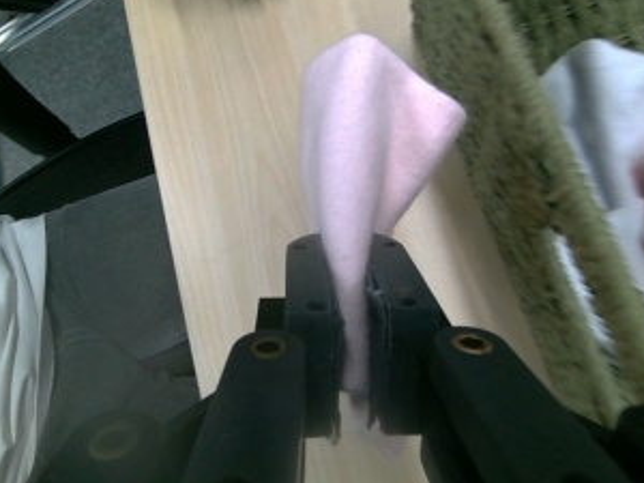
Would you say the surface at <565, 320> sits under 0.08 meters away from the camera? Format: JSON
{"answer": false}

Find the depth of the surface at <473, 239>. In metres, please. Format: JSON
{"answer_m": 0.241}

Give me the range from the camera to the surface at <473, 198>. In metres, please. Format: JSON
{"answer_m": 0.244}

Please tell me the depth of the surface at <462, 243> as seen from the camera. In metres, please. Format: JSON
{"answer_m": 0.242}

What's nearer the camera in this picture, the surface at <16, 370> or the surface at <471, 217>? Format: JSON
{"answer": "surface at <471, 217>"}

